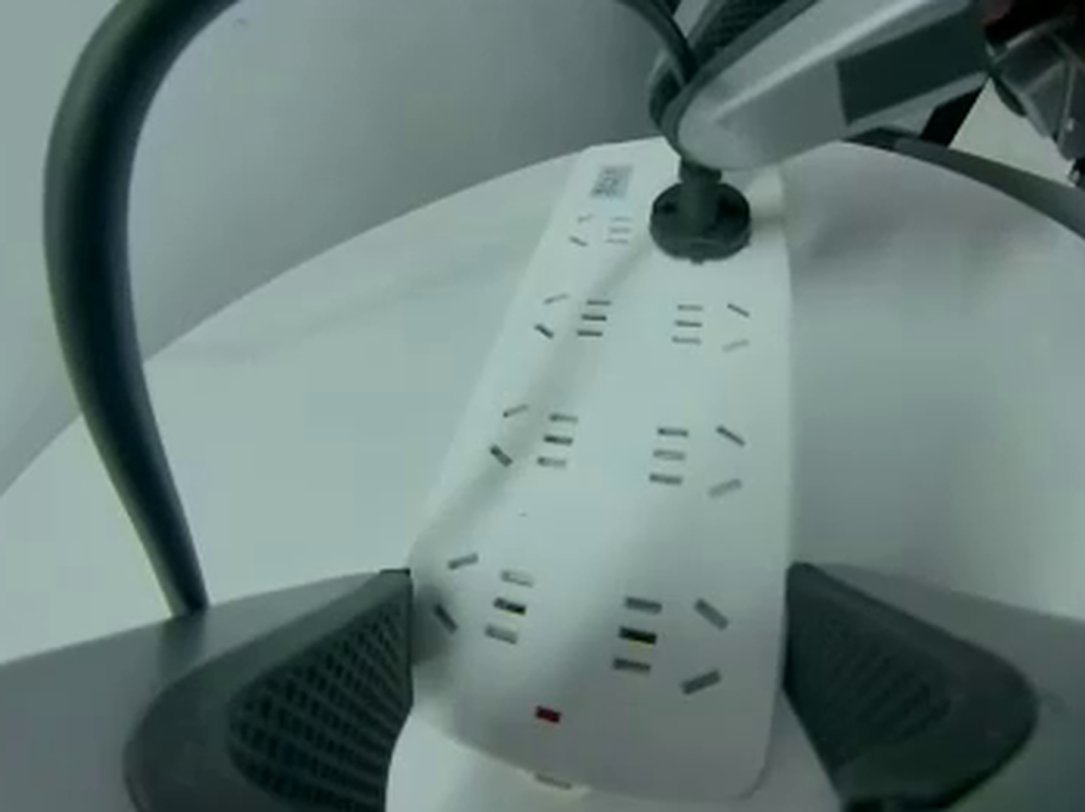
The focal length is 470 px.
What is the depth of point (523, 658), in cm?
9.4
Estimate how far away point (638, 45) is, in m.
0.58
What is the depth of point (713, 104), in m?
0.10
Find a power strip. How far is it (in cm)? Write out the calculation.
Pixel: (620, 477)
Edge pixels: (447, 462), (789, 478)
Span in the image = sqrt((789 - 447)**2 + (478 - 462)**2) = 342 px
Real span ~ 10.1 cm
Depth = focal length * real span / span in the image = 470 * 10.1 / 342 = 13.9 cm
